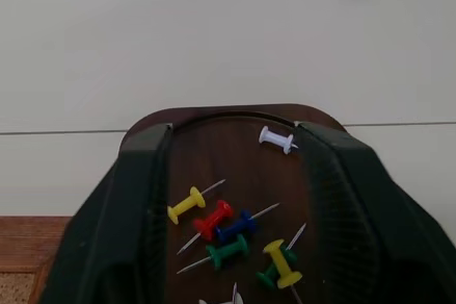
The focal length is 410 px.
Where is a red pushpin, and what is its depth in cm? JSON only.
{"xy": [208, 227], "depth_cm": 15.4}
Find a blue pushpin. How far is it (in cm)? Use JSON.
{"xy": [246, 224], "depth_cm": 15.5}
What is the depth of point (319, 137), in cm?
8.3
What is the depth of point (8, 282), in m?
0.129
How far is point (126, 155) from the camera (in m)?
0.075
